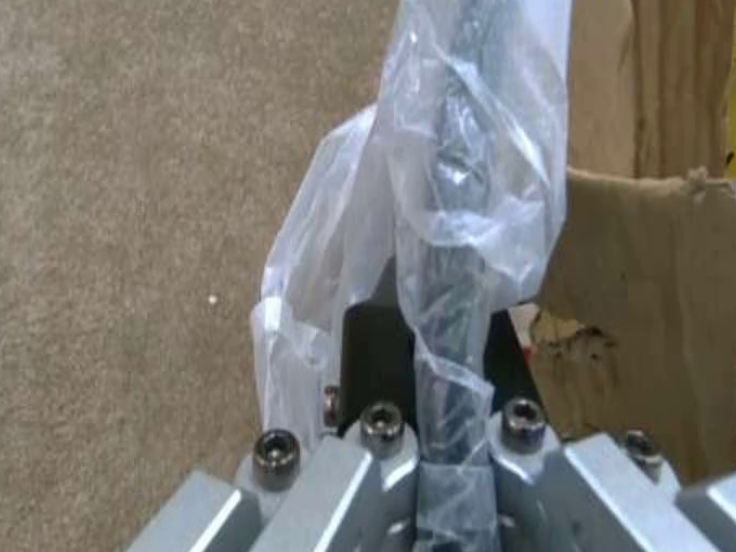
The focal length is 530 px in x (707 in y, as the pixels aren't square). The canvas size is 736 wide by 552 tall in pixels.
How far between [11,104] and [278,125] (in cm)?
20.1

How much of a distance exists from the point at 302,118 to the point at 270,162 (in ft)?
0.14

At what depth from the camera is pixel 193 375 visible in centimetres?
35.9

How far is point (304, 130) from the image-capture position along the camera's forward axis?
0.43m

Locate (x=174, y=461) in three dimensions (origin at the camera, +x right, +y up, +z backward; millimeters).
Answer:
(-126, -91, -340)

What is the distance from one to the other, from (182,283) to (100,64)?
160 mm

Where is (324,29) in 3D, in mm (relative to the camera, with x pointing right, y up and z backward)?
(-38, 161, -465)

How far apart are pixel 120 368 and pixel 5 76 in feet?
0.67

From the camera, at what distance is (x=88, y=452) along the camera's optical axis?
13.13 inches

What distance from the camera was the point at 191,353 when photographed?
0.36 meters

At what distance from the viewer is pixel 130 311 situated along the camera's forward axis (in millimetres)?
366

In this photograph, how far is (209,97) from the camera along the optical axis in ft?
1.40

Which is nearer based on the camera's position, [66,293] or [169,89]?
[66,293]

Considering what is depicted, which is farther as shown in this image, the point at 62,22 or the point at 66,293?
the point at 62,22

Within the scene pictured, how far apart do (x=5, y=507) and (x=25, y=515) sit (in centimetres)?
1.3

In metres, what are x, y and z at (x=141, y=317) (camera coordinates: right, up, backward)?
(-0.158, -0.022, -0.366)

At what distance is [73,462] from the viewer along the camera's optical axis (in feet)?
1.08

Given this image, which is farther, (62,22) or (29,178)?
(62,22)

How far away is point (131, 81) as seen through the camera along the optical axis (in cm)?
42.1

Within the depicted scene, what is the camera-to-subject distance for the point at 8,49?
41.4 centimetres

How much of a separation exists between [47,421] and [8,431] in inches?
0.91
